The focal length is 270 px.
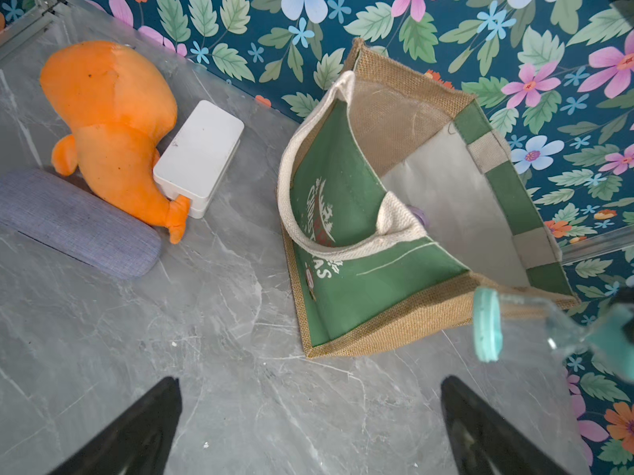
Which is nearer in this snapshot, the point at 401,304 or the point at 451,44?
the point at 401,304

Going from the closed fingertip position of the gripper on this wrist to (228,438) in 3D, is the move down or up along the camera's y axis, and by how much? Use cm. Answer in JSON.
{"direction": "down", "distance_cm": 15.4}

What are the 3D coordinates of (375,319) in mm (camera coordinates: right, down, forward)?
(53, 70, 244)

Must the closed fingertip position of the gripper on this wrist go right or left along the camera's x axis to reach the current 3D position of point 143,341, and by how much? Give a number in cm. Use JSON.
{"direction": "left", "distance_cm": 18.8}

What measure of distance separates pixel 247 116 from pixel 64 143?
0.841 feet

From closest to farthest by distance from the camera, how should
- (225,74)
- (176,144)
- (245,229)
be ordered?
(176,144), (245,229), (225,74)

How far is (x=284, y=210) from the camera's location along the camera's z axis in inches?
11.03

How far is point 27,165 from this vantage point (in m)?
0.30

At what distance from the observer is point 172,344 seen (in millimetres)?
296

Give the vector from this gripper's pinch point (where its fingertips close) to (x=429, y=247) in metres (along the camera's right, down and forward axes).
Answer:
(0.076, -0.045, 0.084)

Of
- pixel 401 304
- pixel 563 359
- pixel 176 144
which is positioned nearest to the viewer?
pixel 401 304

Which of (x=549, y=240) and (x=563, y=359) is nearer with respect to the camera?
(x=549, y=240)

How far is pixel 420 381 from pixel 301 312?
226 mm

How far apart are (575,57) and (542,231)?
0.978 feet

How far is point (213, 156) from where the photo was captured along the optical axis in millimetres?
346

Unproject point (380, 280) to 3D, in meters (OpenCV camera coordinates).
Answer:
(0.052, 0.033, 0.221)

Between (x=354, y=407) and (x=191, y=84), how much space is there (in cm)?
52.9

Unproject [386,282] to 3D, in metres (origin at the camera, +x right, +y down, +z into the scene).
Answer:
(0.057, 0.035, 0.218)

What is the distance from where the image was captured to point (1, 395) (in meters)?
0.23

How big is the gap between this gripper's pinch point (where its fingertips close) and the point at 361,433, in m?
0.33

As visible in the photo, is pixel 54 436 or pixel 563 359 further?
pixel 563 359

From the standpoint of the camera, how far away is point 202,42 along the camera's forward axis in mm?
452

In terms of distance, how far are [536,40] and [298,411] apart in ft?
1.90

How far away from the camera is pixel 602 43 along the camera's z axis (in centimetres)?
37.2

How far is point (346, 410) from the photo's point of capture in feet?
1.17

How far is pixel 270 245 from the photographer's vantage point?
1.299 ft

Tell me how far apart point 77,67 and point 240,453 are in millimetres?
420
